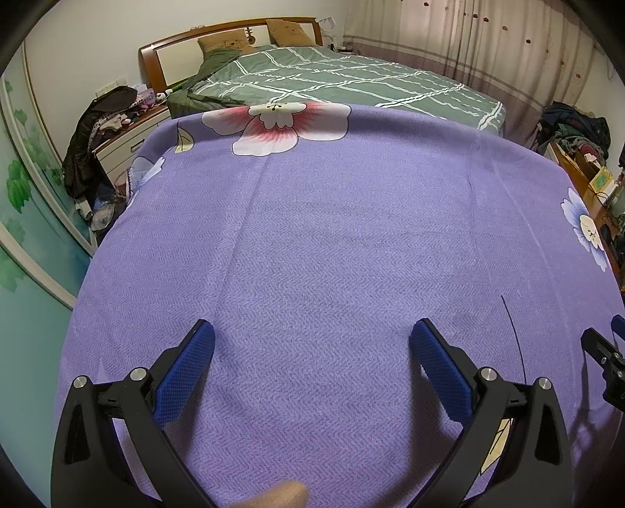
> Estimate depth: the spot at x=483, y=312.
4.5 inches
> Tell me the distance from the camera to the spot at x=491, y=253.
5.4 inches
> depth of the spot at x=470, y=92
45.2 inches
> need distance the spot at x=491, y=253 to the spot at x=154, y=294
9.0 inches
> Can you tell how far the spot at x=125, y=244 is from the camera?
5.9 inches
> what's the real distance the spot at x=125, y=244 to the spot at x=478, y=323
9.9 inches
> Find the distance between the spot at x=391, y=335 and the camera.
4.4 inches
